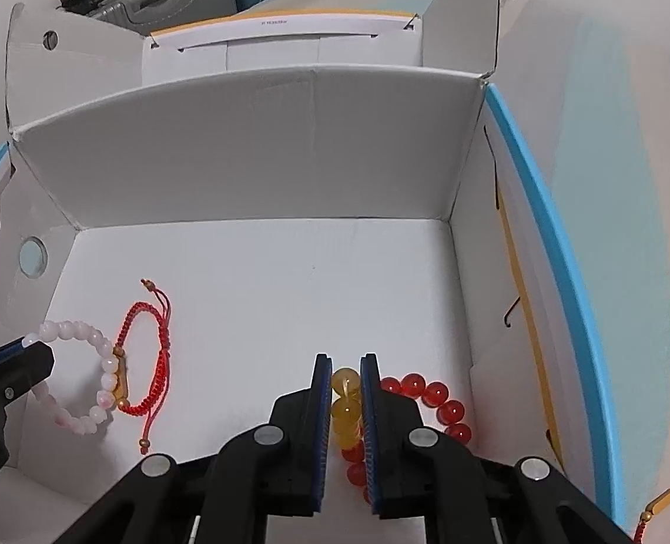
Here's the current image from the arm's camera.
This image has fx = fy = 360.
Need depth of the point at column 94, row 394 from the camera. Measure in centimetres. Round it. About 20 centimetres
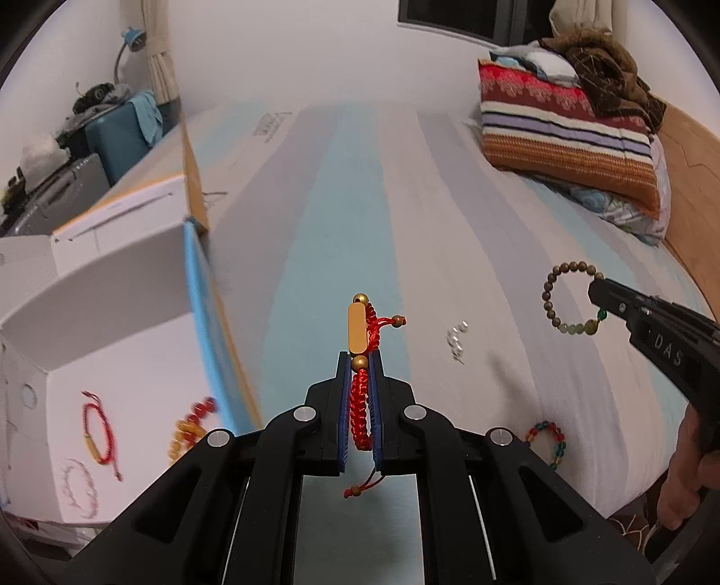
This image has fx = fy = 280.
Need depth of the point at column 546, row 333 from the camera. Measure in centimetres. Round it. About 31 centimetres
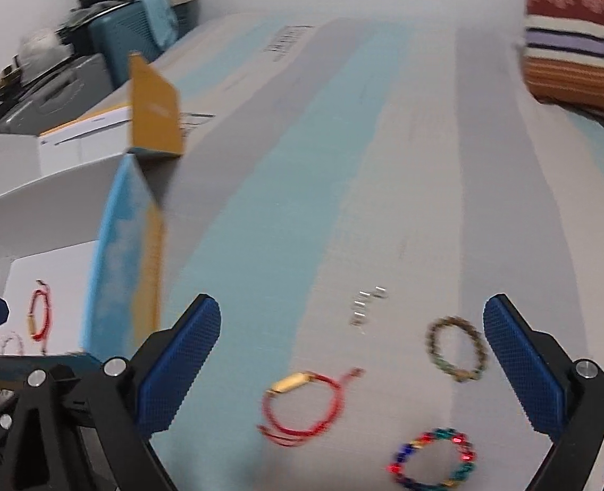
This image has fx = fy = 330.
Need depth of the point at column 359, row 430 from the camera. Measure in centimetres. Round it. About 24 centimetres
